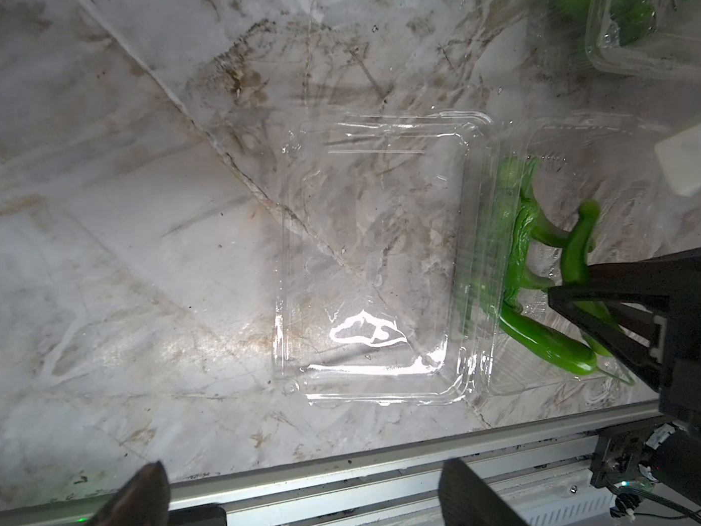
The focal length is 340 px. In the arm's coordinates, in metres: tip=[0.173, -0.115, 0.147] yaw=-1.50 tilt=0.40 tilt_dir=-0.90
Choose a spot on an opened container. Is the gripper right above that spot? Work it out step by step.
Opened container: pixel (372, 265)
Spot straight below the gripper: (236, 315)
Gap right in the picture ≈ 0.097 m
Gap up in the picture ≈ 0.025 m
Picture right, in the arm's axes = (cos(yaw), sin(yaw)) = (cos(-1.50), sin(-1.50)) = (0.071, -0.997)
Picture up, in the arm's axes = (-sin(yaw), cos(yaw)) = (0.997, 0.071)
Move = gap right × picture right + gap up × picture up = 0.097 × (0.071, -0.997) + 0.025 × (0.997, 0.071) = (0.032, -0.095) m
Goal = tip + move = (0.173, -0.115) + (0.032, -0.095) = (0.205, -0.210) m
Distance to move = √(0.032² + (-0.095)²) = 0.100 m
Lined up (within 0.02 m)? 0.100 ≥ 0.02, so no
